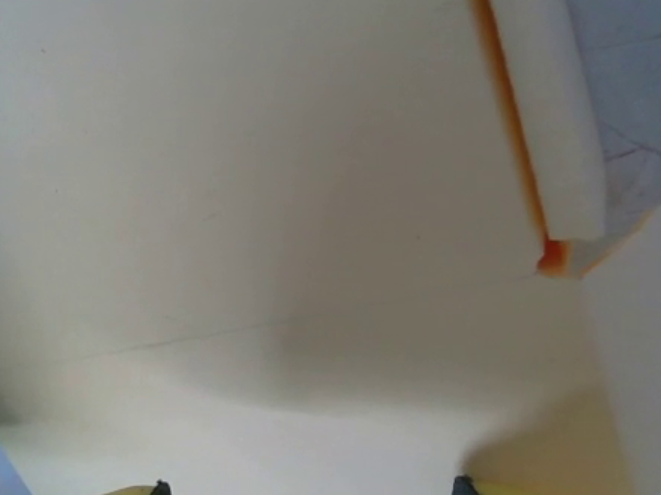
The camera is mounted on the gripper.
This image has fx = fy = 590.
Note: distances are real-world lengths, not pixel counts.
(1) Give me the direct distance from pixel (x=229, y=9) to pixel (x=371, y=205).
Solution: roughly 0.031 metres
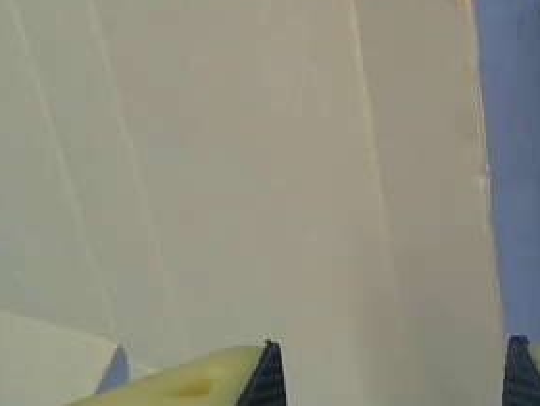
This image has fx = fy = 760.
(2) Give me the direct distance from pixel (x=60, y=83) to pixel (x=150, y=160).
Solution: roughly 0.041 metres
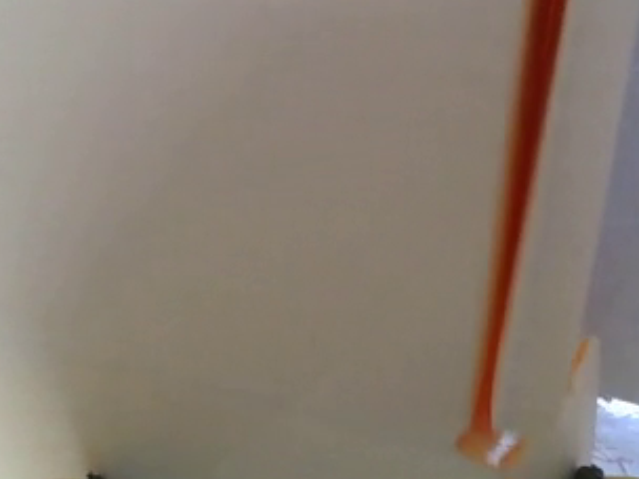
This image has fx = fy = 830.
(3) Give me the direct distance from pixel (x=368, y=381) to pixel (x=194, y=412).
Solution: roughly 0.020 metres
